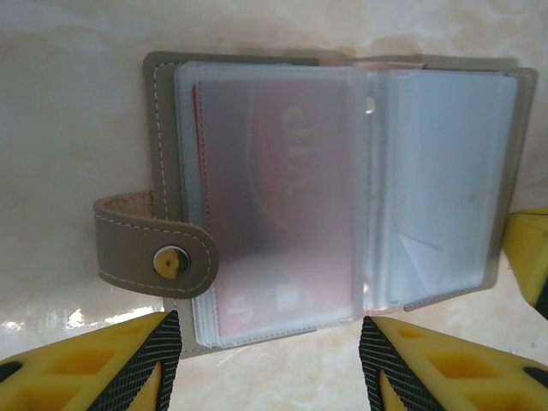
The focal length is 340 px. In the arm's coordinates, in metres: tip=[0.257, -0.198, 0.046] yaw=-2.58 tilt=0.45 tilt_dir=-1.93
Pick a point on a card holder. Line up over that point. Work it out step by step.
Card holder: pixel (338, 184)
Spot straight below the gripper: (242, 291)
Error right in the image ≈ 0.036 m
Error up in the image ≈ 0.037 m
Image right, in the arm's axes = (cos(yaw), sin(yaw)) = (cos(-2.58), sin(-2.58)) = (-0.846, -0.533)
Image up, in the arm's axes = (-sin(yaw), cos(yaw)) = (0.533, -0.846)
Move = error right · image right + error up · image up = 0.036 · (-0.846, -0.533) + 0.037 · (0.533, -0.846) = (-0.011, -0.050) m
Goal = tip + move = (0.257, -0.198) + (-0.011, -0.050) = (0.246, -0.248) m
Length of the move = √((-0.011)² + (-0.050)²) = 0.051 m
Lined up to begin with (within 0.02 m)? 0.051 ≥ 0.02, so no
